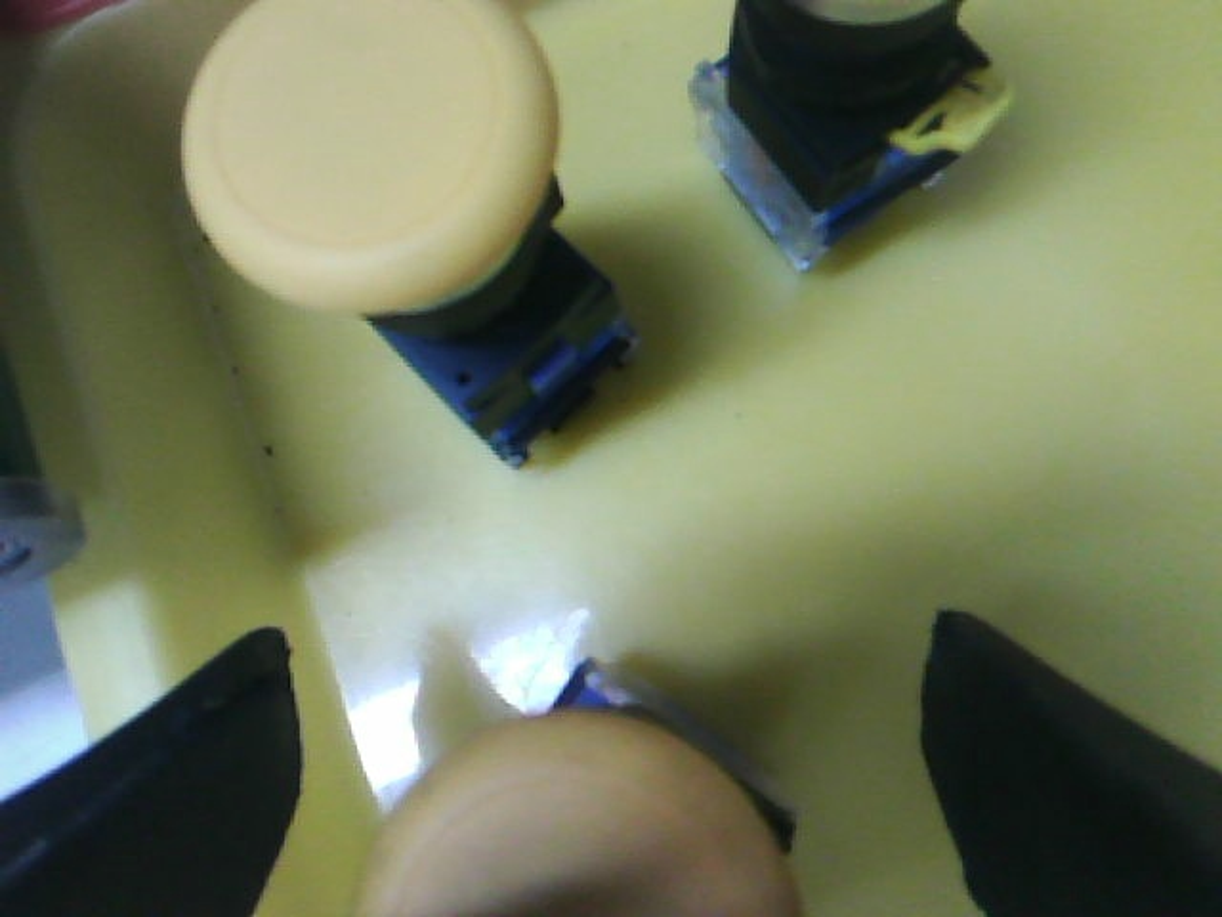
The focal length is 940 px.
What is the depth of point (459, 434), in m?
0.165
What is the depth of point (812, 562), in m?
0.155
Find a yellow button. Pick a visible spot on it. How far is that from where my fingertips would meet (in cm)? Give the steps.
Where the fingertips would meet: pixel (628, 694), depth ≈ 11.7 cm
Yellow button: pixel (371, 138), depth ≈ 9.1 cm
Forward = object depth − fingertip depth = 9.1 − 11.7 = -2.6 cm
Right of the fingertips ≈ -2.6 cm
Down from the fingertips ≈ -6.1 cm
Distance = √(forward² + right² + down²) = √((-2.6)² + (-2.6)² + (-6.1)²) = 7.1 cm
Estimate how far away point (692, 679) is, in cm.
15.2
